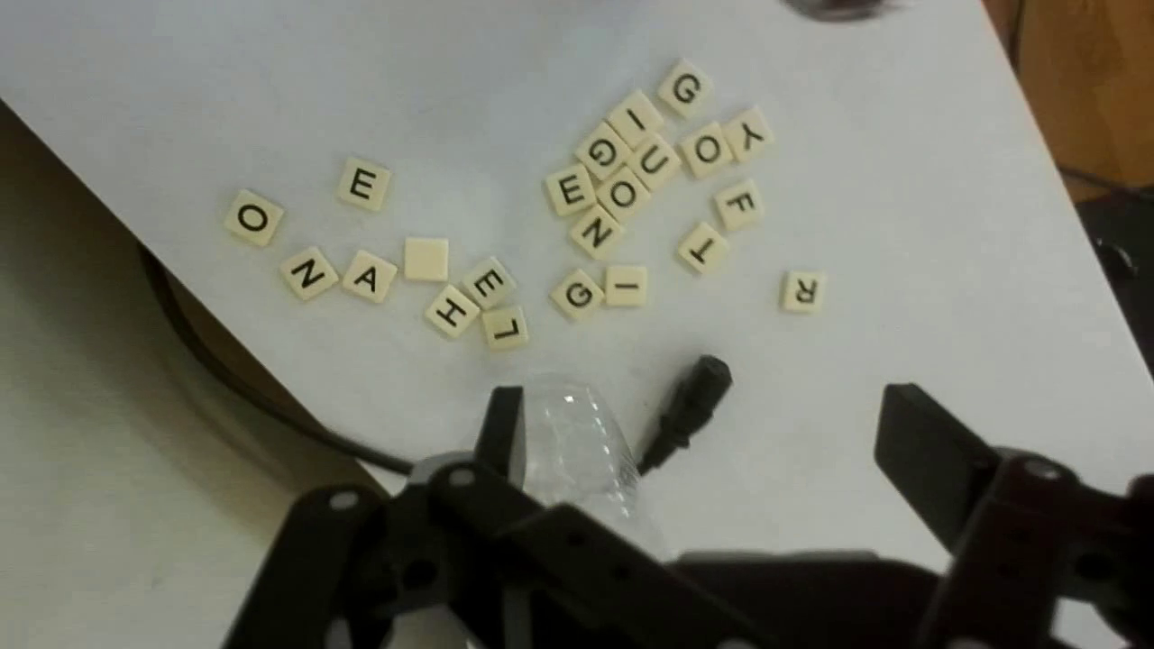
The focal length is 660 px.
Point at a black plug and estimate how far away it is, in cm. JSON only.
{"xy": [699, 393], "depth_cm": 31.0}
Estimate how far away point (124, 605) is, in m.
0.332
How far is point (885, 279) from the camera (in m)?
0.326
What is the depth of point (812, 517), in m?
0.363
